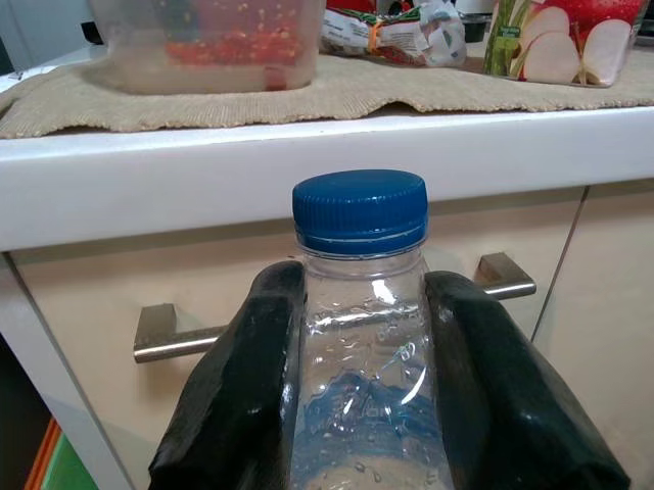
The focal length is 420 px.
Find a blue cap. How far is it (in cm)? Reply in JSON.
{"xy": [361, 209], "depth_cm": 8.0}
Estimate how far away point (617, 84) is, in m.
0.21
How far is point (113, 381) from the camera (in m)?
0.21
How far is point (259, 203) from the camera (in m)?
0.16
